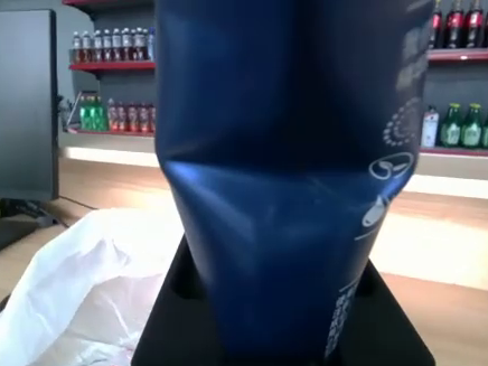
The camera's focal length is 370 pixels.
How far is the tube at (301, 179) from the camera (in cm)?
5.4
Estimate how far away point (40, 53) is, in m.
0.537
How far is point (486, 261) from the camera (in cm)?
47.6
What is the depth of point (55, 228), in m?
0.703
